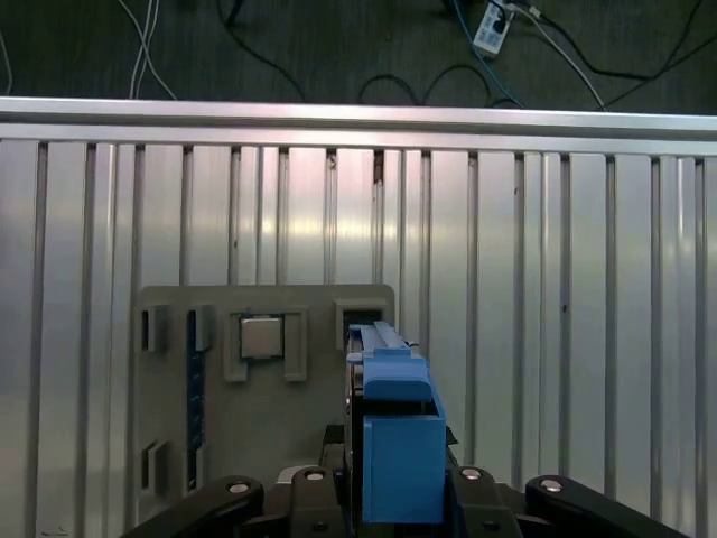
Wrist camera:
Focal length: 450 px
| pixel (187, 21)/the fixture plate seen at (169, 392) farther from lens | pixel (187, 21) |
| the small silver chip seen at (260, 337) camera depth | 35.0 centimetres |
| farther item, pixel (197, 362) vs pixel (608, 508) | pixel (197, 362) |
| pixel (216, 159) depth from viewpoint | 37.2 centimetres |
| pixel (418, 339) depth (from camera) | 37.2 centimetres |
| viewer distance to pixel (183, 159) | 37.2 centimetres |
